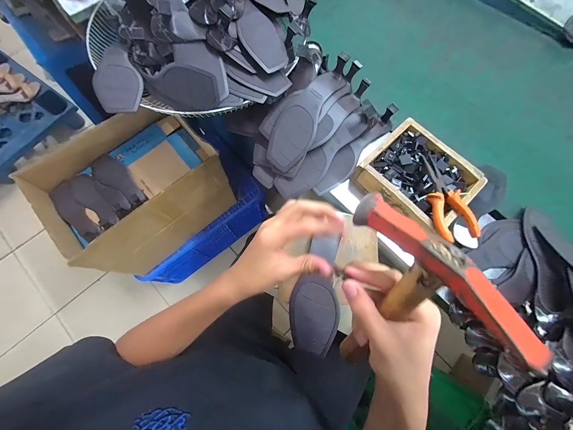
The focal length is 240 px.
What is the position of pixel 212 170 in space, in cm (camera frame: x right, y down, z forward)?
(-21.7, -12.9, 70.3)

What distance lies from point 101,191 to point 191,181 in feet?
0.916

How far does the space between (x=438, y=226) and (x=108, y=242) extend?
0.747m

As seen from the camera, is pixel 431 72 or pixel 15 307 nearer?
pixel 431 72

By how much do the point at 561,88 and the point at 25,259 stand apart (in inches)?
84.14

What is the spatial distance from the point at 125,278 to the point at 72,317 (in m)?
0.270

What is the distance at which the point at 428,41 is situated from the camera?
2.157 feet

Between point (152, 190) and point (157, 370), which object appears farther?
point (152, 190)

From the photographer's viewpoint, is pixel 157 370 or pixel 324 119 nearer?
pixel 157 370

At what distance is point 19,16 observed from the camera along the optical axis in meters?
0.714

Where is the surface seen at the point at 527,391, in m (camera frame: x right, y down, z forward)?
(0.354, 0.259, 0.353)

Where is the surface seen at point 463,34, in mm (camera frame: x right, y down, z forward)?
(470, -480, 640)

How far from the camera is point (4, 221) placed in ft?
4.069

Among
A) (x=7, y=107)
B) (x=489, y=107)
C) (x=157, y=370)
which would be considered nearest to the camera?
(x=157, y=370)

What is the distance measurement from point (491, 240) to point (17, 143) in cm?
203.3

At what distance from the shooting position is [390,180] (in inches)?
17.21

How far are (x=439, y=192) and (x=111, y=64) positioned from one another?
2.113 feet

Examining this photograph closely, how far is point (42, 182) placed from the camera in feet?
2.188

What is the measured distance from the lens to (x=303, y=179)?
478 millimetres

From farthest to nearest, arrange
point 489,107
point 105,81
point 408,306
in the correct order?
1. point 489,107
2. point 105,81
3. point 408,306

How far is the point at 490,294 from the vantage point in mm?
159

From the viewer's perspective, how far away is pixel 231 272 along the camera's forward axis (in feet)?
0.964

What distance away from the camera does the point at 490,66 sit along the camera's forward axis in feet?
2.025
